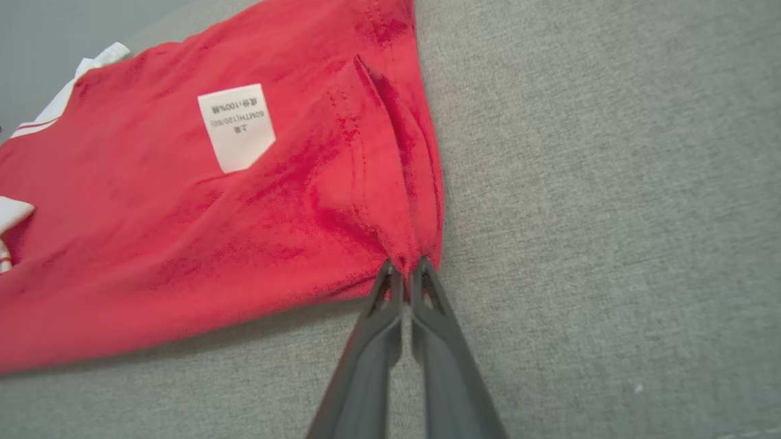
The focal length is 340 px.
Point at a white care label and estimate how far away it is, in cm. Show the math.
Location: (235, 115)
Edges: (209, 136), (270, 118)
Size in the image = √((270 − 209)² + (136 − 118)²) = 64 px
Real size ≈ 2.6 cm
Depth = focal length × real size ÷ size in the image = 340 × 2.6 ÷ 64 = 13.8 cm
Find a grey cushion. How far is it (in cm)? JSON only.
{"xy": [631, 109], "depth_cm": 11.6}
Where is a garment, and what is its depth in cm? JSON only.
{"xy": [235, 241], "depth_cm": 13.7}
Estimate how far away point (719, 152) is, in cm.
10.2
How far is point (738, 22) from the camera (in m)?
0.115
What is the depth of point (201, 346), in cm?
14.1
